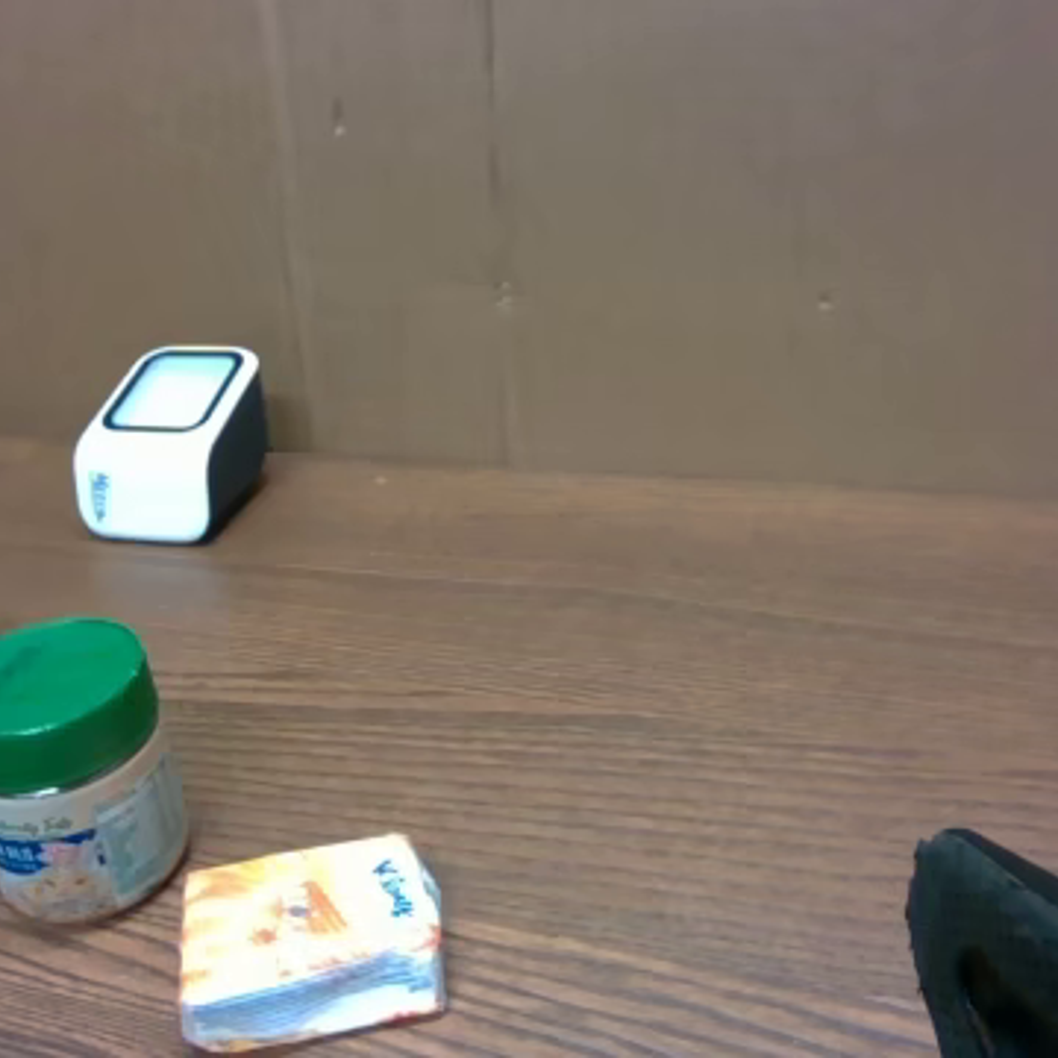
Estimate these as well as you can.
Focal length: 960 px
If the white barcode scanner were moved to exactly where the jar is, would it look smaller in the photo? No.
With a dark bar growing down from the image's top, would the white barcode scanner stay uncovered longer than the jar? No.
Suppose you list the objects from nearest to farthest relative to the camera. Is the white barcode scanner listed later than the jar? Yes.
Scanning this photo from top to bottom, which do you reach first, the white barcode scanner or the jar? The white barcode scanner.
